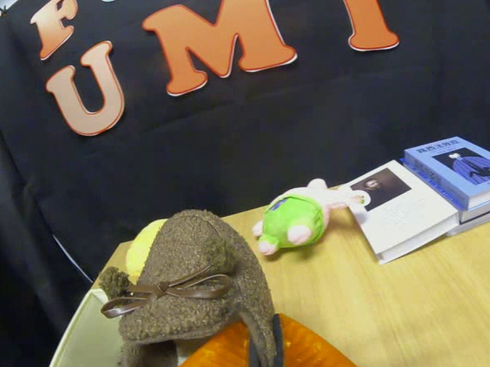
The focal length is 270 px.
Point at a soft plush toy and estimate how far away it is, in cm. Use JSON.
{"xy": [290, 227], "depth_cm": 44.9}
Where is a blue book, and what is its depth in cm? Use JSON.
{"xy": [468, 172], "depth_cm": 39.6}
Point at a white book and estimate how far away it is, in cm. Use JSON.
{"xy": [405, 215], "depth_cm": 43.8}
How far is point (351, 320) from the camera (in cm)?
34.2
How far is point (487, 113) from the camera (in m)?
0.638
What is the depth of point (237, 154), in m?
0.740
